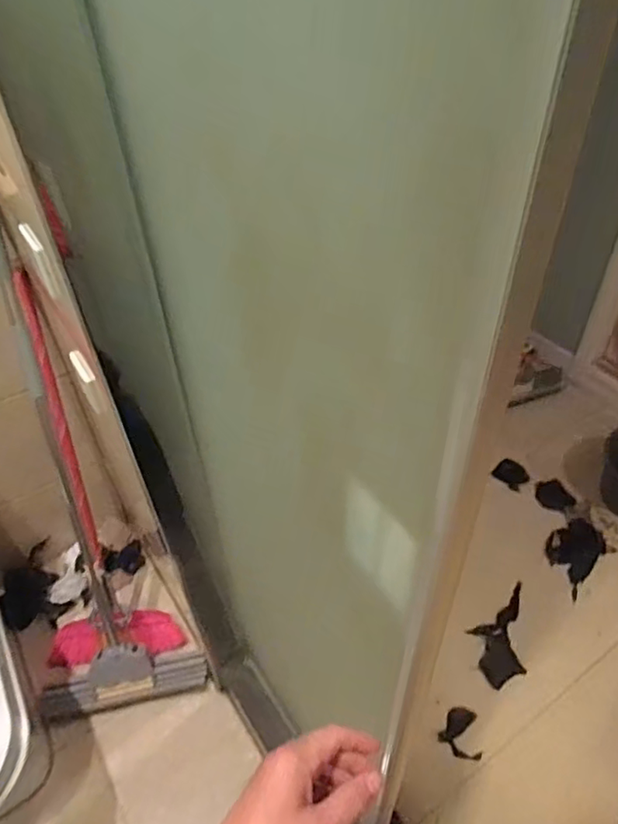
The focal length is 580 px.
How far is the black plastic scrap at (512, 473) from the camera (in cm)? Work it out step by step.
Opposite edges: (498, 462), (527, 483)
Real span: about 11.0 cm
Span in the image = sqrt((527 - 498)^2 + (483 - 462)^2) = 36 px
Depth = focal length * real span / span in the image = 580 * 11.0 / 36 = 177.2 cm
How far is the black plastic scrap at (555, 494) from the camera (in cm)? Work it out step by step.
Opposite edges: (534, 497), (574, 497)
Real span: about 11.8 cm
Span in the image = 574 - 534 = 40 px
Depth = focal length * real span / span in the image = 580 * 11.8 / 40 = 171.1 cm
